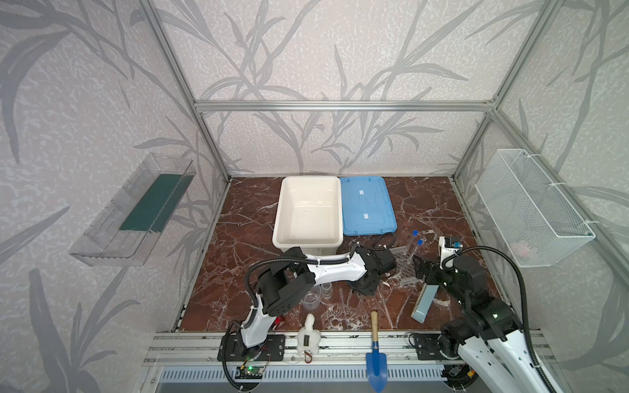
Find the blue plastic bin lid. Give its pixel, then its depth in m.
(373, 214), 1.080 m
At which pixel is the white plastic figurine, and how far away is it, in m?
(308, 338), 0.737 m
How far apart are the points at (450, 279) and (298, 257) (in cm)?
41.1
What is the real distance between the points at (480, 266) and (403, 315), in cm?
37.2
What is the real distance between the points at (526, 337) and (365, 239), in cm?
58.7
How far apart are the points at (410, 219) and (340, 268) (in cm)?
61.8
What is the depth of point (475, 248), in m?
0.632
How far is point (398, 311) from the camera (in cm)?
82.8
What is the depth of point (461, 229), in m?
1.042
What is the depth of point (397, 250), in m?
0.939
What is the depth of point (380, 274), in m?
0.715
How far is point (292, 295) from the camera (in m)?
0.474
